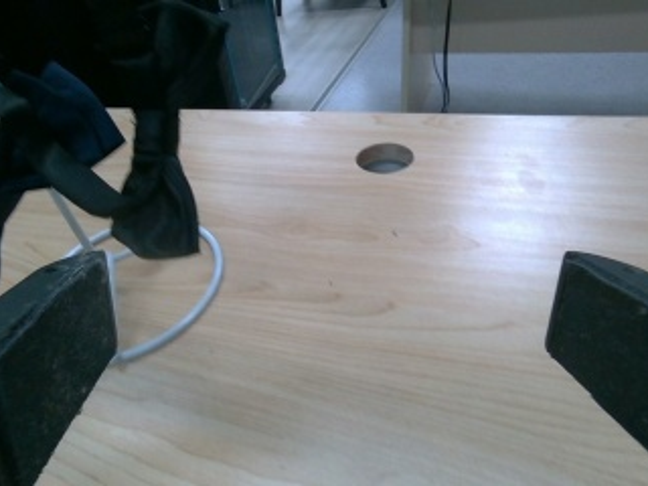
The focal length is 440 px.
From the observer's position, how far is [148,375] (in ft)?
0.804

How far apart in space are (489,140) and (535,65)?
1.843 metres

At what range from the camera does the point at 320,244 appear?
0.311 meters

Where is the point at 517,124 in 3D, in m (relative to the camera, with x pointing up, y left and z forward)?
(0.105, -0.171, 0.401)

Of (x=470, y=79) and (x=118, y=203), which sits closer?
(x=118, y=203)

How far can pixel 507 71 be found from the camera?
1.923 metres

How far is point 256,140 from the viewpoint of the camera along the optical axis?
1.421 feet

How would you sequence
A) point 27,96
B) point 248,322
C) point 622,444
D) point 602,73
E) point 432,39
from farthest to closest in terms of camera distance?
1. point 602,73
2. point 432,39
3. point 248,322
4. point 622,444
5. point 27,96

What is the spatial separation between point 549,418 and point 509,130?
265mm

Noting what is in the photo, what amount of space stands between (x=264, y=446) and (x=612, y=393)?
0.169m

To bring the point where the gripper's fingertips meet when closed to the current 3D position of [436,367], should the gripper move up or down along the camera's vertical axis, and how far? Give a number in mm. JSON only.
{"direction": "down", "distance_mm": 58}

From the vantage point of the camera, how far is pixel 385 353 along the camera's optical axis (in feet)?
0.793

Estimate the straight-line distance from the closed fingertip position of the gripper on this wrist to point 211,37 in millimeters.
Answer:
106

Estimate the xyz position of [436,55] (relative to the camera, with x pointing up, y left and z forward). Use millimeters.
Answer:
(587, -349, 1399)

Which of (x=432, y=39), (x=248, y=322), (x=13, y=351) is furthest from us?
(x=432, y=39)

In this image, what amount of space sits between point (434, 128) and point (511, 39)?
1072 millimetres

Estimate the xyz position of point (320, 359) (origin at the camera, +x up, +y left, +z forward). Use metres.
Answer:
(-0.064, 0.002, 0.243)

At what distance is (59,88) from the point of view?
0.547 ft

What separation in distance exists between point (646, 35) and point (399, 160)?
3.924 feet

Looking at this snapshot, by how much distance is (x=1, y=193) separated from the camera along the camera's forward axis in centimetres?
16.3

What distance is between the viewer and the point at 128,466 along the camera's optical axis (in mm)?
208

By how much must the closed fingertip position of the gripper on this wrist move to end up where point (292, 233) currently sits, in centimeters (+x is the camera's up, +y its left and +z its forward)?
(1.3, 2.5, 21.0)

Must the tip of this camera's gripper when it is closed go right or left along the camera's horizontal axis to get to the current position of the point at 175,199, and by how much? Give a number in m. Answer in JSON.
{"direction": "left", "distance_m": 0.059}

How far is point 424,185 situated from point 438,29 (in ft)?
3.758

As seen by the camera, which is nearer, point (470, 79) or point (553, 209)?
point (553, 209)

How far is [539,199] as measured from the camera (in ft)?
1.063

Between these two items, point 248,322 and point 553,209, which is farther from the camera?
point 553,209
